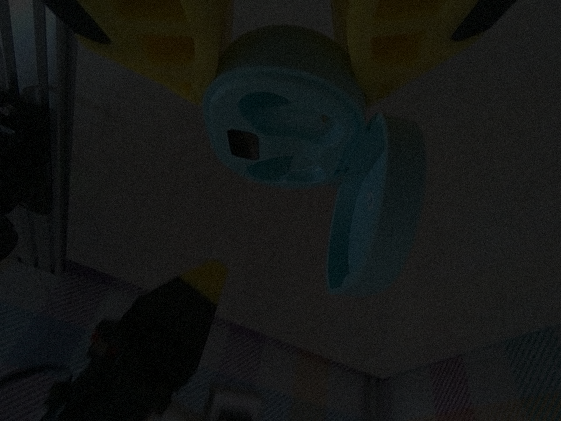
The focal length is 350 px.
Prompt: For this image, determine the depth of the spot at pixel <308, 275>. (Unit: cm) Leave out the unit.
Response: 52.0

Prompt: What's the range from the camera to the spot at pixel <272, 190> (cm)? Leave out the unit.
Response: 40.1

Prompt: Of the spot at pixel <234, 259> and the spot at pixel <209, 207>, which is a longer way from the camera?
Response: spot at pixel <234, 259>

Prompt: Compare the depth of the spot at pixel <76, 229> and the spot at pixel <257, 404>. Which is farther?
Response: spot at pixel <76, 229>

